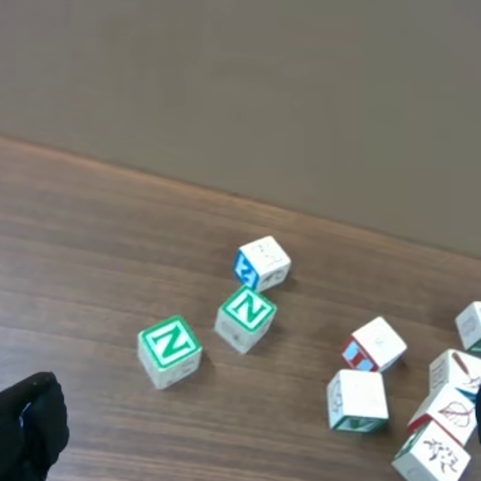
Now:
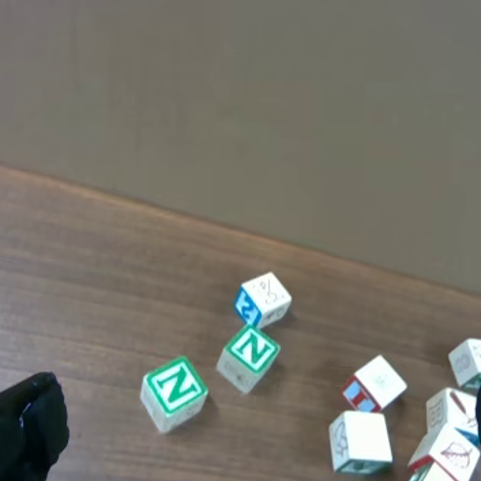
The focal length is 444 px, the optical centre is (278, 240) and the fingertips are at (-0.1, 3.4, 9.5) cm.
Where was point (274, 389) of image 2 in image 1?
[272, 349]
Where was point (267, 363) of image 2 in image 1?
[263, 322]
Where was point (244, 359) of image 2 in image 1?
[240, 318]
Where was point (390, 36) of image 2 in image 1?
out of view
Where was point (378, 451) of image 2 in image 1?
[373, 409]
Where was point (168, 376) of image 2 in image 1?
[162, 333]
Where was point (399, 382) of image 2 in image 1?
[399, 342]
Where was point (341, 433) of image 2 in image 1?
[337, 391]
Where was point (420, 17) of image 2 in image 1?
out of view
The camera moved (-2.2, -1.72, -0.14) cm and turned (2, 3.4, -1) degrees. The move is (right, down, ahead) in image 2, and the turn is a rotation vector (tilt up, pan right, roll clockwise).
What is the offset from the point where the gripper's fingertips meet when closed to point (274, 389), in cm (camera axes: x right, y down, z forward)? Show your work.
In image 1: (272, 349)
Lens distortion: small
With the camera's turn undone = (272, 349) rotated by (-2, -3.4, 1) degrees = (243, 366)
Shift in x = 243 - 274 = -31 px
Pixels from centre = 243 - 278 = -35 px
Depth = (focal length · move right - pixels from centre · move ahead) / shift = (444 · (-2.2) - (-35) · (-0.14)) / (-31) = (-976.8 - 4.9) / (-31) = -981.7 / (-31) = 31.7 cm
Right of the camera = (x - centre x) · depth / focal length = (274 - 278) · 31.7 / 444 = -0.3 cm
Down from the camera = (y - centre y) · depth / focal length = (389 - 240) · 31.7 / 444 = 10.6 cm
From the fingertips = (right, down, depth) - fingertips = (-0.3, 10.6, 31.7) - (-0.1, 3.4, 9.5) = (-0.2, 7.2, 22.2) cm
Between the fingers? no
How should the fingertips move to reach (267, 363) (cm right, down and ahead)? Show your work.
In image 1: (263, 322)
Lens distortion: small
With the camera's turn undone = (263, 322) rotated by (-2, -3.4, 1) degrees = (235, 338)
Shift in x = 235 - 267 = -32 px
Pixels from centre = 235 - 278 = -43 px
Depth = (focal length · move right - pixels from centre · move ahead) / shift = (444 · (-2.2) - (-43) · (-0.14)) / (-32) = (-976.8 - 6.02) / (-32) = -982.82 / (-32) = 30.7 cm
Right of the camera = (x - centre x) · depth / focal length = (267 - 278) · 30.7 / 444 = -0.8 cm
Down from the camera = (y - centre y) · depth / focal length = (363 - 240) · 30.7 / 444 = 8.5 cm
From the fingertips = (right, down, depth) - fingertips = (-0.8, 8.5, 30.7) - (-0.1, 3.4, 9.5) = (-0.7, 5.1, 21.2) cm
Between the fingers? no
